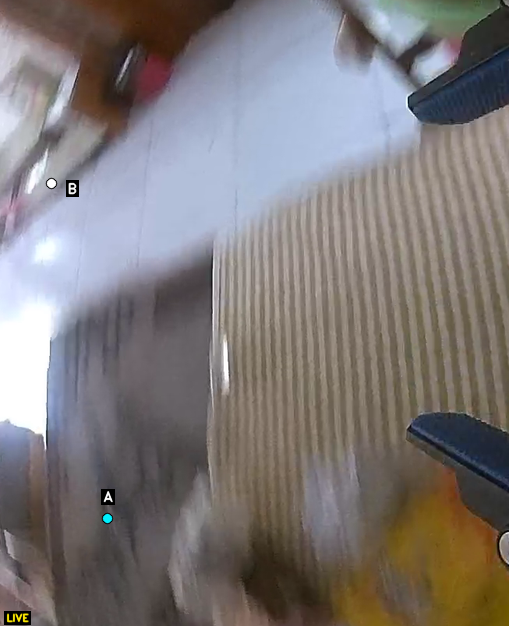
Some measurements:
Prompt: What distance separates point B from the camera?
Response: 2.711 m

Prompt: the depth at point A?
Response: 0.484 m

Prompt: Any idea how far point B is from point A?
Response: 2.677 m

